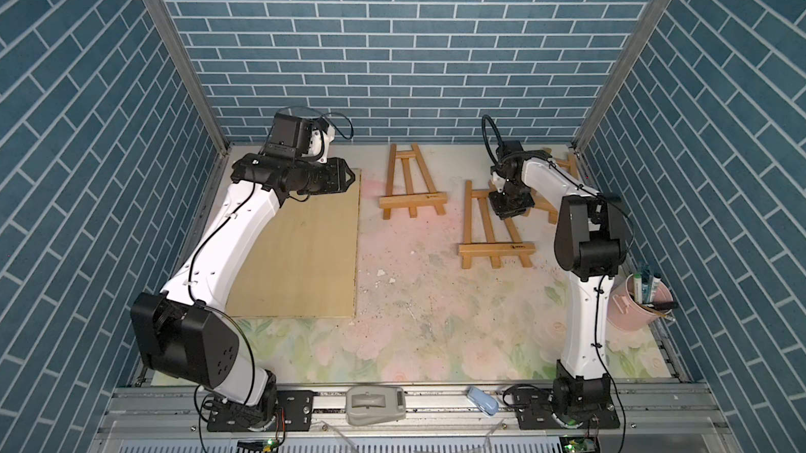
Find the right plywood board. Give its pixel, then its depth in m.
(303, 263), 0.940 m
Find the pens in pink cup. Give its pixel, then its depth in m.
(646, 283), 0.824 m
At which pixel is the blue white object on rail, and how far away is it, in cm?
(485, 401), 75.2 cm
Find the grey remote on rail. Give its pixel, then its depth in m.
(366, 405), 0.719 m
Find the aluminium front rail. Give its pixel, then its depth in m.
(457, 431), 0.737 m
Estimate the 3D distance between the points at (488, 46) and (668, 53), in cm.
41.4
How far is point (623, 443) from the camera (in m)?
0.683
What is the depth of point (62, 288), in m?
0.645
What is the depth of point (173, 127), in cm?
99.0
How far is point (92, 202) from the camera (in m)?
0.716
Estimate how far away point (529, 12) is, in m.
0.933
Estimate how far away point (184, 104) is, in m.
1.054
